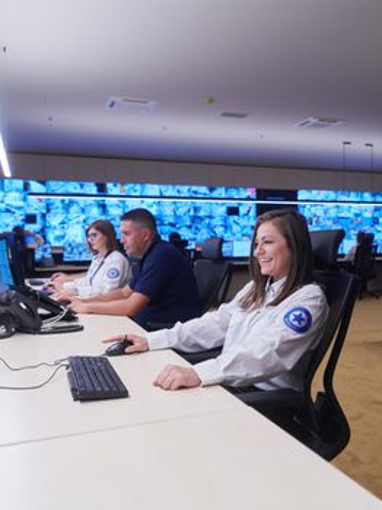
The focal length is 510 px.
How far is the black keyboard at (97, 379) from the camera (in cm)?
147.0
